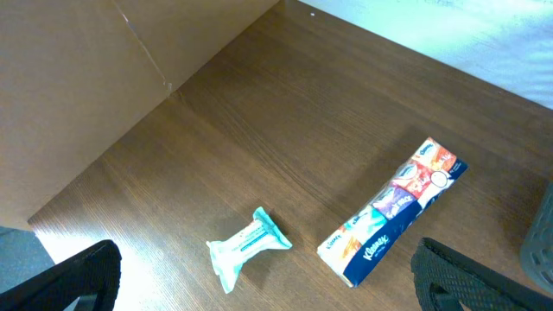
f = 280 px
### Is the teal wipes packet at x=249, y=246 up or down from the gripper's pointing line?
In the tool frame, pointing straight at the teal wipes packet at x=249, y=246 requires the gripper to move down.

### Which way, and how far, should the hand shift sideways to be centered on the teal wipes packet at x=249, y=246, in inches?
For the teal wipes packet at x=249, y=246: 1.7 in left.

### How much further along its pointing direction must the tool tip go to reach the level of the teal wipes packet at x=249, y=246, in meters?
Looks like 0.255 m.

